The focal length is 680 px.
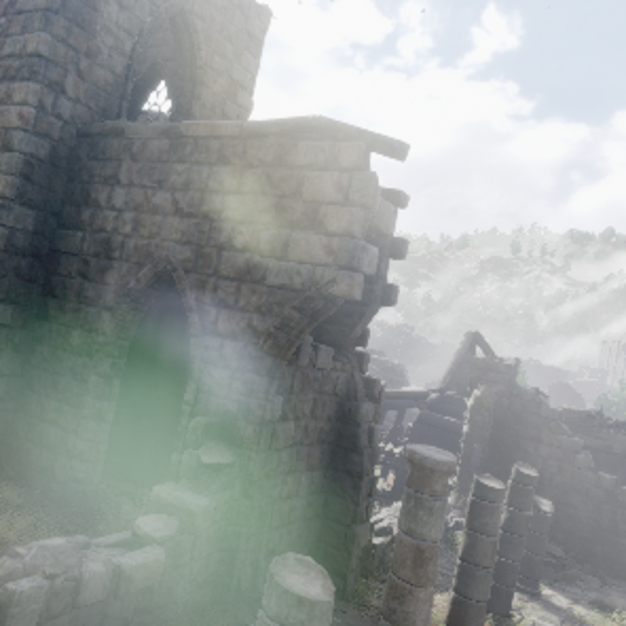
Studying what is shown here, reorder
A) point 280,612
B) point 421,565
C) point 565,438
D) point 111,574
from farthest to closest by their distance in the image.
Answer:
point 565,438 > point 421,565 > point 111,574 > point 280,612

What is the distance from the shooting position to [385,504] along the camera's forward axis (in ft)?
90.9

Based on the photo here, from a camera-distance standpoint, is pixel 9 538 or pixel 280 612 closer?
pixel 280 612

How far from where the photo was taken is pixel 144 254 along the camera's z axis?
10.5 meters

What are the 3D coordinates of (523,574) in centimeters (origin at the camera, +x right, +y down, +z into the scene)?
(502, 634, 1767)

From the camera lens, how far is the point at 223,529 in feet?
29.7

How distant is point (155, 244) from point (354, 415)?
449 centimetres

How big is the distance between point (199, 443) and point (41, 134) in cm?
605

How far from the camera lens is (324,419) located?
1146 centimetres

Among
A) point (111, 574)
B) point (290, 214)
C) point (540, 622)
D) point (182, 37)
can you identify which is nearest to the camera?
point (111, 574)

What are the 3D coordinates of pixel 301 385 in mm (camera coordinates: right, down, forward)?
(-232, 1093, 10488)

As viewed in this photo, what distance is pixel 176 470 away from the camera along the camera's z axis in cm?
955

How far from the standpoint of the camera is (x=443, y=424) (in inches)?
1102

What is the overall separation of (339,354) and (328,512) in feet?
8.95

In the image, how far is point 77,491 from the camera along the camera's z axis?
10.5m

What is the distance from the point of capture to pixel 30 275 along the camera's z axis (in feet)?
37.0

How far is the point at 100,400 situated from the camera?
10570mm

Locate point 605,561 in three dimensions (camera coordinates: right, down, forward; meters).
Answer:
(8.59, 7.36, 21.87)

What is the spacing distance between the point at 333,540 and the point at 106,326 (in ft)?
17.3

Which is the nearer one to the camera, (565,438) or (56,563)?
(56,563)

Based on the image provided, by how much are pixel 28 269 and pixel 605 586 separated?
17.6 metres

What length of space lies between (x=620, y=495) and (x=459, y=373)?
13021 mm

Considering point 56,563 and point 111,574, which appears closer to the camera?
point 56,563
